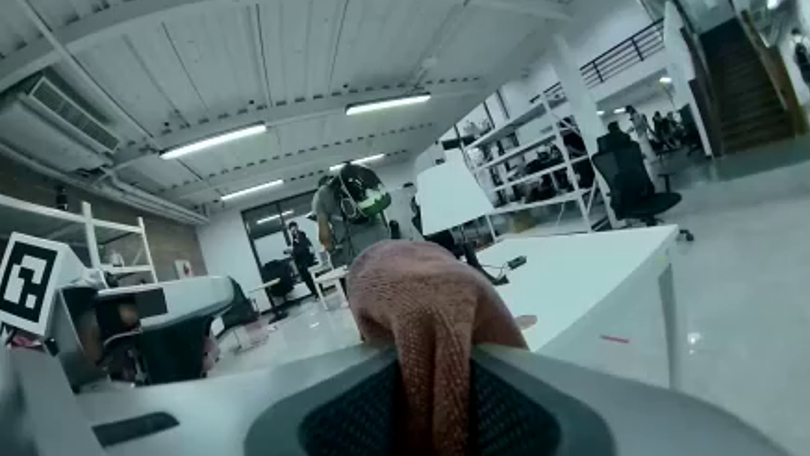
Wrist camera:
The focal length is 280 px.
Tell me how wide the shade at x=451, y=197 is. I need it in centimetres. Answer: 17.0 centimetres
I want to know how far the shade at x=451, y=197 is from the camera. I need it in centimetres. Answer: 74.8 centimetres
